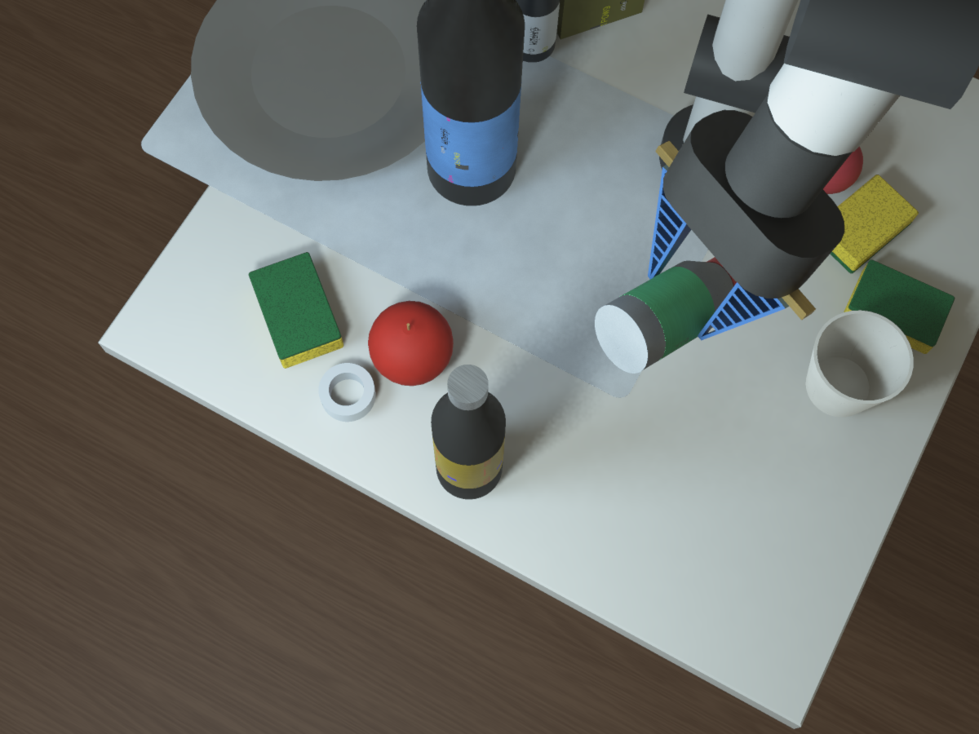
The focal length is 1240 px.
What's the depth to the point at (203, 13)?
(1) 3.9ft
(2) 7.1ft
Answer: 2
Along the viewing direction, how far away is the bottle seen at (662, 313)?
(1) 1.4ft
(2) 2.4ft
Answer: 2
For my depth test, please say which of the point at (743, 74) and the point at (106, 572) is the farther object.
(1) the point at (106, 572)
(2) the point at (743, 74)
Answer: 1
Looking at this photo, what's the depth of the sponge seen at (902, 303)?
(1) 3.8ft
(2) 1.2ft
(3) 2.1ft
Answer: 1
